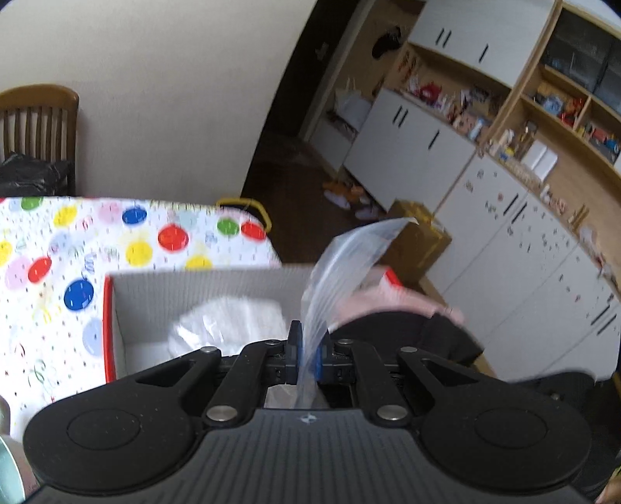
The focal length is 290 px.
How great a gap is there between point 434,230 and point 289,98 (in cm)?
192.0

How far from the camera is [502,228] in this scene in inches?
53.85

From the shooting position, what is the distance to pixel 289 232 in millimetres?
1762

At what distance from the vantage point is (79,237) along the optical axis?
29.1 centimetres

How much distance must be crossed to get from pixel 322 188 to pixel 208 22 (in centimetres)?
174.6

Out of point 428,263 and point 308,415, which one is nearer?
point 308,415

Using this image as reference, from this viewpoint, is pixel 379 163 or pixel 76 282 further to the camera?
pixel 379 163

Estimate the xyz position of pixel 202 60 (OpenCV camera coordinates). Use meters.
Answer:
(-0.359, -0.680, 0.777)

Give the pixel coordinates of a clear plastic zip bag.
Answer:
(342,271)

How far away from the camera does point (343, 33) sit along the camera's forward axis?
217.4 cm

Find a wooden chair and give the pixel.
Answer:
(35, 128)

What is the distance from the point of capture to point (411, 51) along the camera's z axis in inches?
70.19

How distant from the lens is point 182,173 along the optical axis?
107.8 cm

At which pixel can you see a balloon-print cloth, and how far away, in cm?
(78, 252), 27.9 cm

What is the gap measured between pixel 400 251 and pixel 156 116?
4.727ft

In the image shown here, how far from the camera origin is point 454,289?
1.65m

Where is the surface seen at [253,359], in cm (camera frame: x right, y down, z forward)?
(-1.8, 3.3, 8.9)

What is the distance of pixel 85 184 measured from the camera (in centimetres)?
87.4

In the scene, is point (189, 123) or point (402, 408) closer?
point (402, 408)

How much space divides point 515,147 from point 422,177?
699mm
